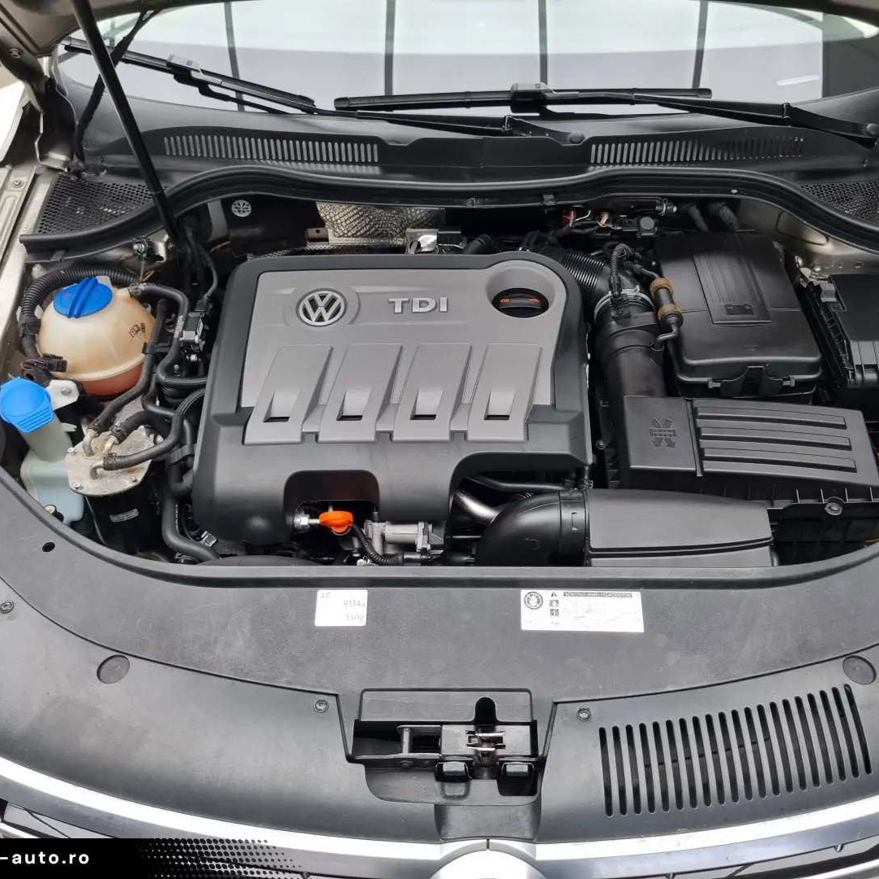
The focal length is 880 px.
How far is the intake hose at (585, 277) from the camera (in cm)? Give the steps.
Edge pixels: (538, 252), (638, 287)
Actual span ≈ 15.2 cm
Span in pixels = √((638 - 538)² + (287 - 252)²) = 106 px
Depth = focal length × actual span / span in pixels = 880 × 15.2 / 106 = 126.2 cm
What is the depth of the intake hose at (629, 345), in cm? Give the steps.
Edge pixels: (603, 297), (623, 434)
Actual span ≈ 18.5 cm
Span in pixels = √((623 - 603)² + (434 - 297)²) = 138 px
Depth = focal length × actual span / span in pixels = 880 × 18.5 / 138 = 118.0 cm
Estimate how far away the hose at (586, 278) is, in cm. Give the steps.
Edge pixels: (543, 248), (595, 306)
Actual span ≈ 11.1 cm
Span in pixels = √((595 - 543)² + (306 - 248)²) = 78 px
Depth = focal length × actual span / span in pixels = 880 × 11.1 / 78 = 125.2 cm
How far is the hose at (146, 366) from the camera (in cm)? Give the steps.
Edge pixels: (166, 304), (95, 434)
Actual span ≈ 20.1 cm
Span in pixels = √((166 - 95)² + (434 - 304)²) = 148 px
Depth = focal length × actual span / span in pixels = 880 × 20.1 / 148 = 119.5 cm
